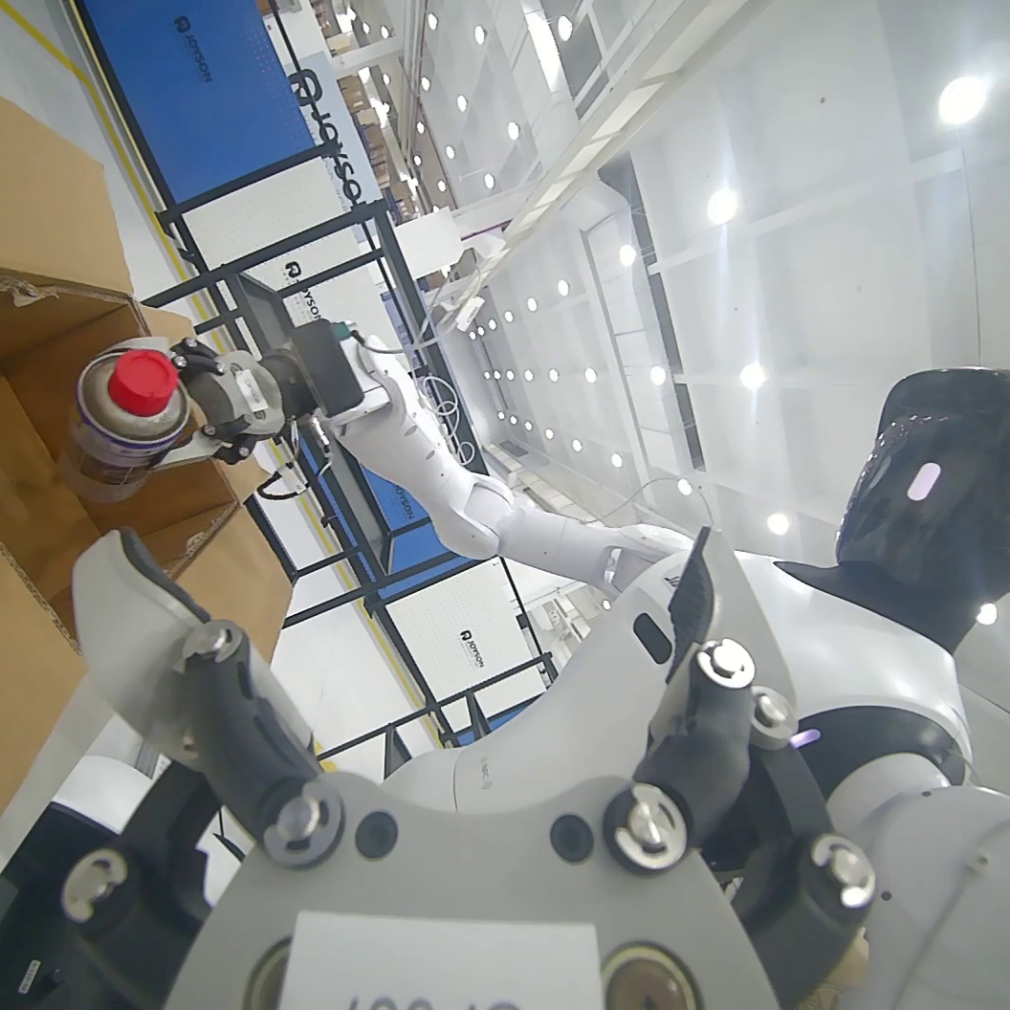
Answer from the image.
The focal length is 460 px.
Estimate the red cap's real width, not how big it looks in the image.
Answer: 3.8 centimetres
What depth would a depth sensor at the camera report for the spray can?
Answer: 28.6 centimetres
